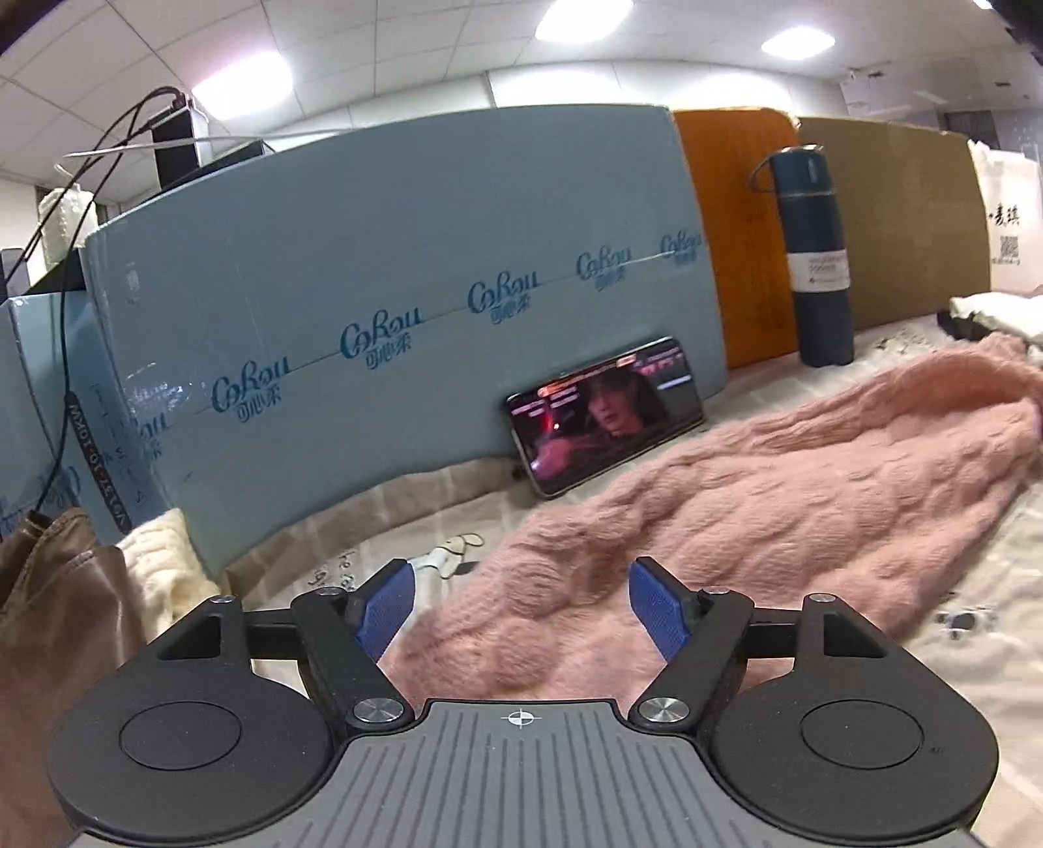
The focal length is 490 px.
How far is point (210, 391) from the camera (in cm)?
24.4
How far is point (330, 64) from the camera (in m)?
2.289
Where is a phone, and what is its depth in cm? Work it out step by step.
Location: (592, 419)
Edges: (587, 366), (624, 461)
Size in pixels = sqrt((624 - 587)^2 + (461 - 366)^2) = 102 px
True size ≈ 7.4 cm
Depth = focal length * true size / size in pixels = 490 * 7.4 / 102 = 35.5 cm
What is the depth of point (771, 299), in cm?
45.0
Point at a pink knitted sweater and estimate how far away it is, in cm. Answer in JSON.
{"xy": [860, 496], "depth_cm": 15.8}
